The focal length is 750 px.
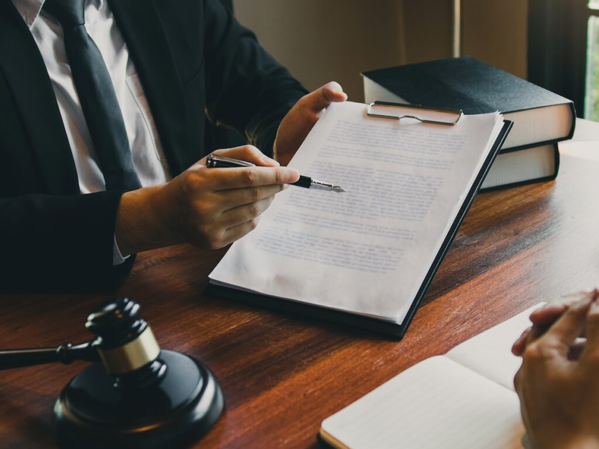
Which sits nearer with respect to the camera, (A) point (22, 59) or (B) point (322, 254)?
(B) point (322, 254)

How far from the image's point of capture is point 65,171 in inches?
58.6

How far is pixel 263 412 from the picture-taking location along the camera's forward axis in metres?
0.79

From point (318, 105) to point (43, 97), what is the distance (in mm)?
519

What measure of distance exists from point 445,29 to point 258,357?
2.28 m

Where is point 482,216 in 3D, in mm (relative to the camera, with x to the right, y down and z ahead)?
(301, -12, 1226)

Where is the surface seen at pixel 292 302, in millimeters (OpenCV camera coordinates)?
(-9, 102, 987)

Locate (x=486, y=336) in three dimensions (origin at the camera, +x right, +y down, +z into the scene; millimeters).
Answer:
(218, 131, 869)

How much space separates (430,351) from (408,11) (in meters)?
2.43

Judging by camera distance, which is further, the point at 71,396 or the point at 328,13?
the point at 328,13

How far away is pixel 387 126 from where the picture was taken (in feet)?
3.77

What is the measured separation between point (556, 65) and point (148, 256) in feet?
6.10

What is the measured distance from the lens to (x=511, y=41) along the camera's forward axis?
2.65 metres

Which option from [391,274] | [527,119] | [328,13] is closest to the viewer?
[391,274]

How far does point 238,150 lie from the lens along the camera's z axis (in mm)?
1042

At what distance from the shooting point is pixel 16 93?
1398mm

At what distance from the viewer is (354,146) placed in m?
1.14

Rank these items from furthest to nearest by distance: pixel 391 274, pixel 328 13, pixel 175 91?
pixel 328 13 → pixel 175 91 → pixel 391 274

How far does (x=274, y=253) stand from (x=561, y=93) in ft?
6.13

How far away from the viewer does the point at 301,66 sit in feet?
9.51

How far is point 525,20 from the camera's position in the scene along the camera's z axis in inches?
101

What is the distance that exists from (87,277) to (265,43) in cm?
185

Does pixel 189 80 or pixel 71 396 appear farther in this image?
pixel 189 80
